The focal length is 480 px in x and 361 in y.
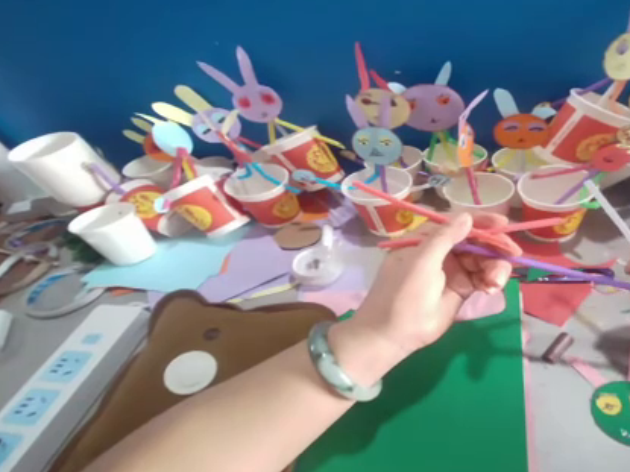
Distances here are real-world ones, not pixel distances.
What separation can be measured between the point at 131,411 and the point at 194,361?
67 mm

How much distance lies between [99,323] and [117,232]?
13.7 centimetres

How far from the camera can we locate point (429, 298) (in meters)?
0.30

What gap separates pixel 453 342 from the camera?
403mm

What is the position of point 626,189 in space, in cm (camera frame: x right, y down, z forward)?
(34.5, -6.6, 48.2)

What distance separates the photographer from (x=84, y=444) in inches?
16.23

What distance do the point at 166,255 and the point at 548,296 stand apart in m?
0.43

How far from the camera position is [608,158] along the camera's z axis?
1.252 ft

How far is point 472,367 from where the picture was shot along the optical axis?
1.254 feet

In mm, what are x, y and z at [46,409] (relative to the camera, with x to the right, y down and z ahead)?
(-207, 180, 455)

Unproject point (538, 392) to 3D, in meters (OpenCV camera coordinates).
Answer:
(0.166, 0.154, 0.353)

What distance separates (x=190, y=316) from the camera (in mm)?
441

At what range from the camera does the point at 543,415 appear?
1.107 ft

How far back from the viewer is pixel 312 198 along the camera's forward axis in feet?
2.02

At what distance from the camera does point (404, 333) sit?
1.010 feet

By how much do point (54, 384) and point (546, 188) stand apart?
489 millimetres

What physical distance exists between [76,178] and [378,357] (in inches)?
18.39
